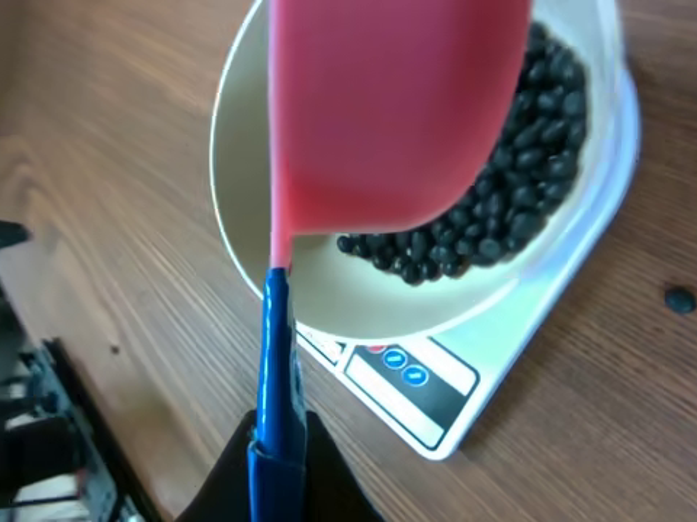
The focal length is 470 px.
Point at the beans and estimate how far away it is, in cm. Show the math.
Pixel: (507, 173)
Endpoints: (399, 278), (586, 72)
Size in the image = √((586 - 399)² + (278 - 72)²) = 278 px
True size ≈ 10.8 cm
Depth = focal length · true size / size in the image = 470 · 10.8 / 278 = 18.3 cm
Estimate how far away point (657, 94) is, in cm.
19.8
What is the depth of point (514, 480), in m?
0.236
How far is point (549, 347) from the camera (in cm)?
22.5
